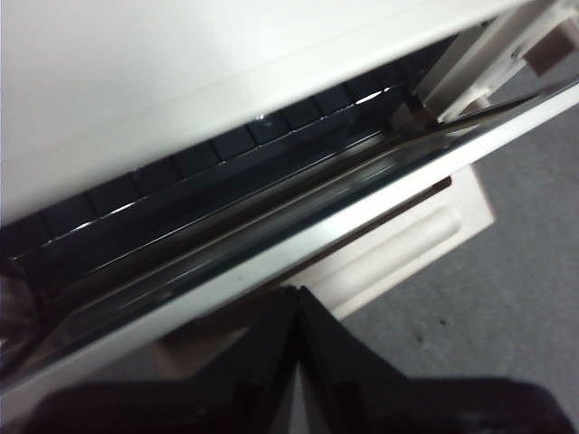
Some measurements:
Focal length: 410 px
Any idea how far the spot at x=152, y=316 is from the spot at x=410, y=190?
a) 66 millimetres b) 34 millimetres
a
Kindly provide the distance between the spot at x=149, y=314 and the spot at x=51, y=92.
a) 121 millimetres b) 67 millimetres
b
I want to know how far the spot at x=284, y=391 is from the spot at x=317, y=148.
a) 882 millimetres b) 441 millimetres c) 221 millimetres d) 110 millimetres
c
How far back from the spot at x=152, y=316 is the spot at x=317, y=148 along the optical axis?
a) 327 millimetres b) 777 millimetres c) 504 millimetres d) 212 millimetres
d
